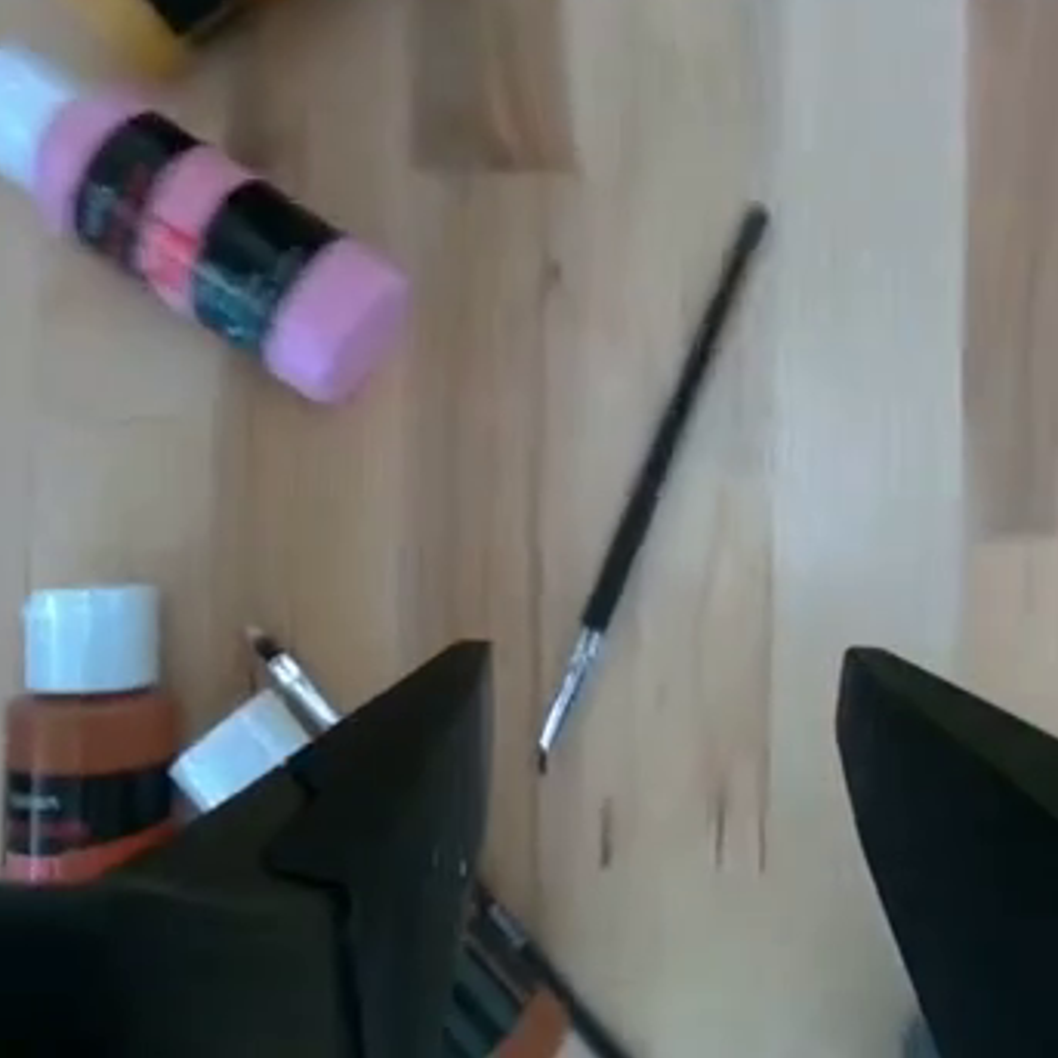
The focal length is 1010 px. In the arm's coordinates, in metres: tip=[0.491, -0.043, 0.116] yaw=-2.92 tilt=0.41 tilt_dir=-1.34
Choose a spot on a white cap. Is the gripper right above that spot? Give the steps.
White cap: pixel (90, 640)
Going straight down, the gripper lands at: (621, 618)
Gap right in the image ≈ -0.110 m
Gap up in the image ≈ -0.003 m
Image right, in the arm's axes = (cos(yaw), sin(yaw)) = (cos(-2.92), sin(-2.92)) = (-0.976, -0.220)
Image up, in the arm's axes = (-sin(yaw), cos(yaw)) = (0.220, -0.976)
Move = gap right × image right + gap up × image up = -0.110 × (-0.976, -0.220) + (-0.003) × (0.220, -0.976) = (0.107, 0.027) m
Target = tip + move = (0.491, -0.043) + (0.107, 0.027) = (0.598, -0.016) m
Length of the move = √(0.107² + 0.027²) = 0.110 m
Lined up (within 0.02 m)? 0.110 ≥ 0.02, so no
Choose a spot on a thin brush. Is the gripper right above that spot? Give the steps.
Thin brush: pixel (652, 485)
Going straight down, the gripper lands at: (621, 618)
Gap right in the image ≈ 0.007 m
Gap up in the image ≈ 0.031 m
Image right, in the arm's axes = (cos(yaw), sin(yaw)) = (cos(-2.92), sin(-2.92)) = (-0.976, -0.220)
Image up, in the arm's axes = (-sin(yaw), cos(yaw)) = (0.220, -0.976)
Move = gap right × image right + gap up × image up = 0.007 × (-0.976, -0.220) + 0.031 × (0.220, -0.976) = (0.000, -0.032) m
Target = tip + move = (0.491, -0.043) + (0.000, -0.032) = (0.491, -0.075) m
Length of the move = √(0.000² + (-0.032)²) = 0.032 m
Lined up (within 0.02 m)? 0.032 ≥ 0.02, so no
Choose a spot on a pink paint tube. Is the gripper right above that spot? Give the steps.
Pink paint tube: pixel (180, 214)
Going straight down, the gripper lands at: (621, 618)
Gap right in the image ≈ -0.091 m
Gap up in the image ≈ 0.083 m
Image right, in the arm's axes = (cos(yaw), sin(yaw)) = (cos(-2.92), sin(-2.92)) = (-0.976, -0.220)
Image up, in the arm's axes = (-sin(yaw), cos(yaw)) = (0.220, -0.976)
Move = gap right × image right + gap up × image up = -0.091 × (-0.976, -0.220) + 0.083 × (0.220, -0.976) = (0.107, -0.061) m
Target = tip + move = (0.491, -0.043) + (0.107, -0.061) = (0.598, -0.104) m
Length of the move = √(0.107² + (-0.061)²) = 0.123 m
Lined up (within 0.02 m)? 0.123 ≥ 0.02, so no
